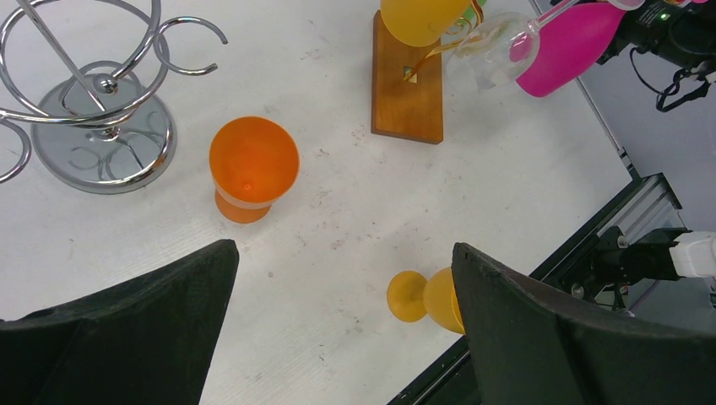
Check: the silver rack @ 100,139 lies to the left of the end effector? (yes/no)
Yes
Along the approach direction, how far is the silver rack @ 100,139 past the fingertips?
About 24.7 centimeters along the axis.
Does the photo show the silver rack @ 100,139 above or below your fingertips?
In the photo, the silver rack @ 100,139 is above the fingertips.
